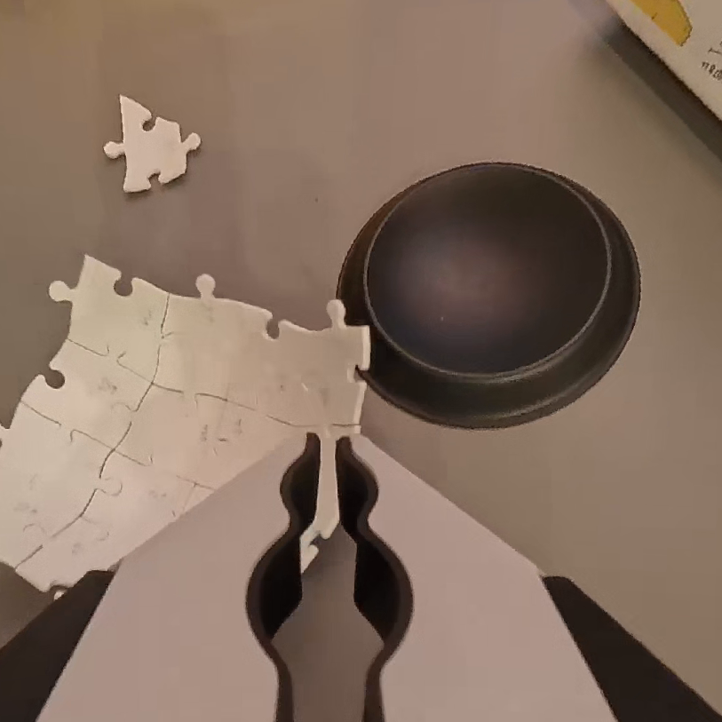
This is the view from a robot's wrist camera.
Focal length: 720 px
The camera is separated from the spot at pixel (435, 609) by 8.5 centimeters.
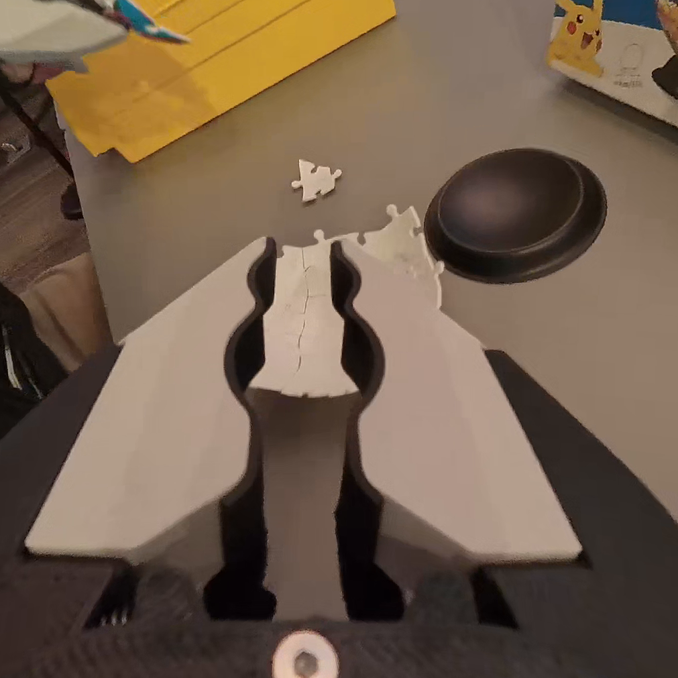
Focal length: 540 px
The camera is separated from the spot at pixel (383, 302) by 10.7 centimeters.
